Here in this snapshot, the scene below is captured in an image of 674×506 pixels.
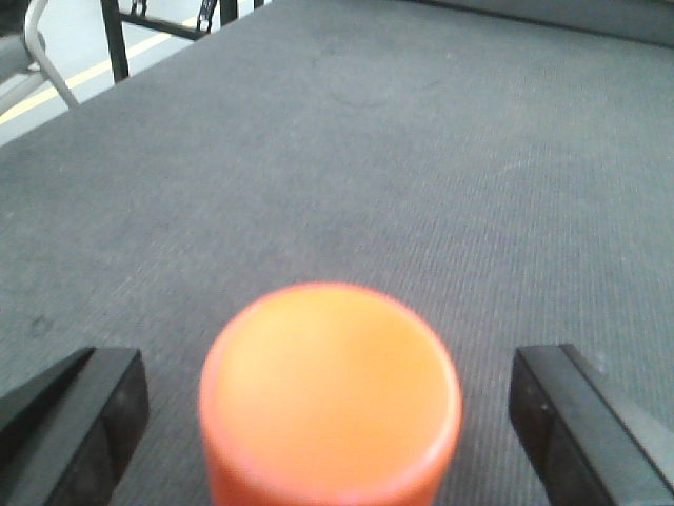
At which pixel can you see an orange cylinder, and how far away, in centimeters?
(332, 385), 8.8 centimeters

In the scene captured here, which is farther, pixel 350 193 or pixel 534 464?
pixel 350 193

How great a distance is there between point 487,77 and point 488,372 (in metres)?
0.246

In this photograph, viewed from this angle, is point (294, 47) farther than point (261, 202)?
Yes

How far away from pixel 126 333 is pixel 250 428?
102 millimetres

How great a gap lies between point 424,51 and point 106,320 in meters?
0.301

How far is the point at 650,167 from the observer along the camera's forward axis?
11.14 inches

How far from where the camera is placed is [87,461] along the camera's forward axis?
0.100 meters

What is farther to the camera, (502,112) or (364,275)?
(502,112)

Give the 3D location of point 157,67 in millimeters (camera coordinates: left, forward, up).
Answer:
(106, 331, 102)

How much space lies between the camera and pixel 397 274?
0.658 ft

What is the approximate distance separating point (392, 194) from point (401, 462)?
0.565 ft

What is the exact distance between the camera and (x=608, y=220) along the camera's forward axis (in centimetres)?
24.1

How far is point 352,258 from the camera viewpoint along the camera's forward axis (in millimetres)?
205

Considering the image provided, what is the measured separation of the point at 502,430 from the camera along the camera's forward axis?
0.153m

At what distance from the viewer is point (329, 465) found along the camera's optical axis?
7.8 cm

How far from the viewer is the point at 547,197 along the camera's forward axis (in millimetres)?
250

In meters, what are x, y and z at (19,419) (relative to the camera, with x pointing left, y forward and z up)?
(0.051, 0.087, -0.031)
